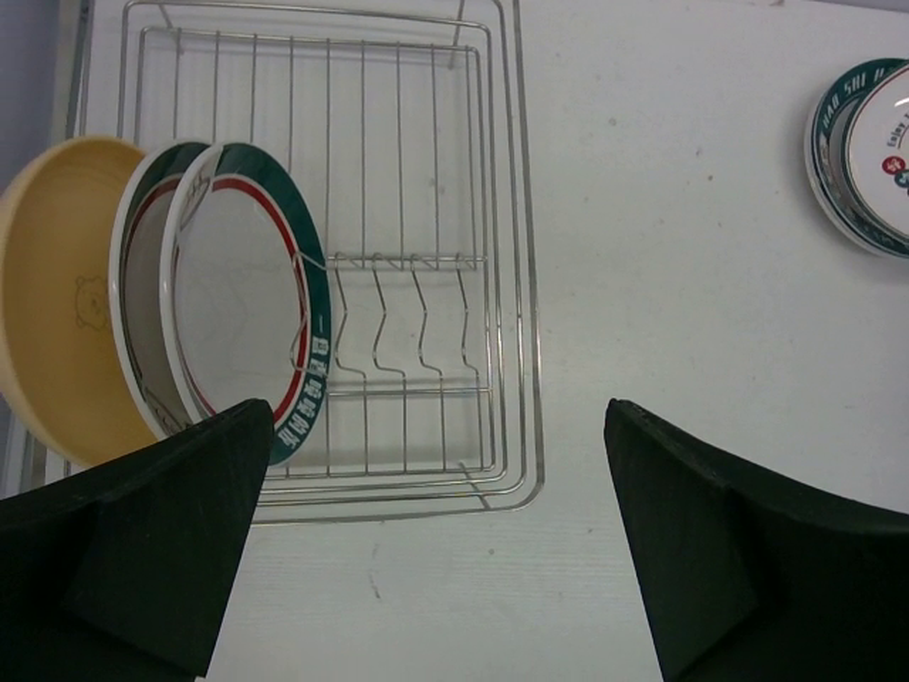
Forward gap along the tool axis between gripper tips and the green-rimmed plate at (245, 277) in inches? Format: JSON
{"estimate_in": 7.3}
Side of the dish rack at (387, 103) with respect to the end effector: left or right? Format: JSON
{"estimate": "left"}
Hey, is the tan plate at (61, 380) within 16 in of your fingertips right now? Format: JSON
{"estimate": true}
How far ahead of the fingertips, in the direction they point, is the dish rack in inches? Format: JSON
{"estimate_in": 15.6}
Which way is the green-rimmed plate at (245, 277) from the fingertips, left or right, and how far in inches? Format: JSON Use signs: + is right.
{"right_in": -5.3}
